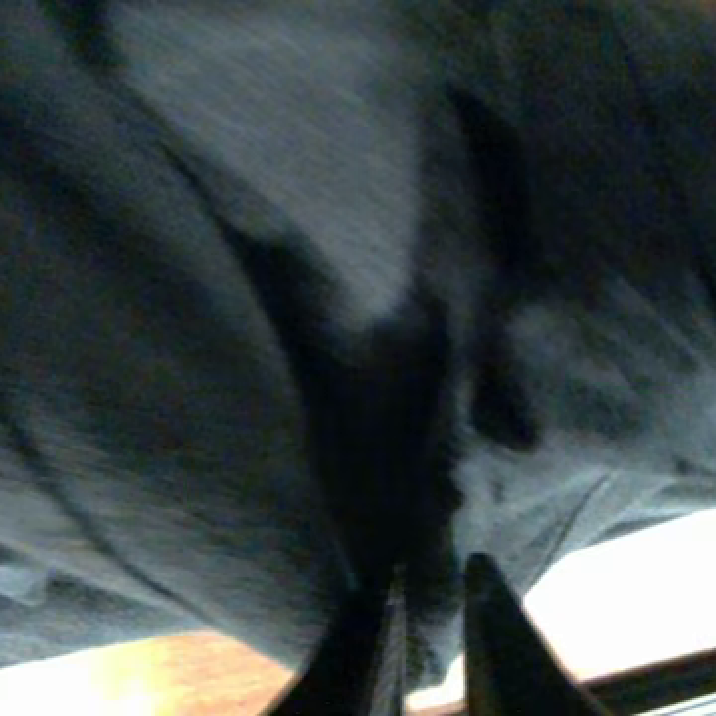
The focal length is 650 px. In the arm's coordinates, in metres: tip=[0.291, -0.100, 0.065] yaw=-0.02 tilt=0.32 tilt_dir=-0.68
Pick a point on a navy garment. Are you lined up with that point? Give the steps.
Navy garment: pixel (315, 291)
Going straight down, the gripper lands at: (365, 343)
Error right in the picture ≈ -0.009 m
Error up in the picture ≈ 0.014 m
Picture right, in the arm's axes = (cos(yaw), sin(yaw)) = (cos(-0.02), sin(-0.02)) = (1.000, -0.020)
Picture up, in the arm's axes = (-sin(yaw), cos(yaw)) = (0.020, 1.000)
Move = error right × picture right + error up × picture up = -0.009 × (1.000, -0.020) + 0.014 × (0.020, 1.000) = (-0.009, 0.014) m
Target = tip + move = (0.291, -0.100) + (-0.009, 0.014) = (0.282, -0.086) m
Length of the move = √((-0.009)² + 0.014²) = 0.017 m
Lined up (within 0.02 m)? 0.017 < 0.02, so yes
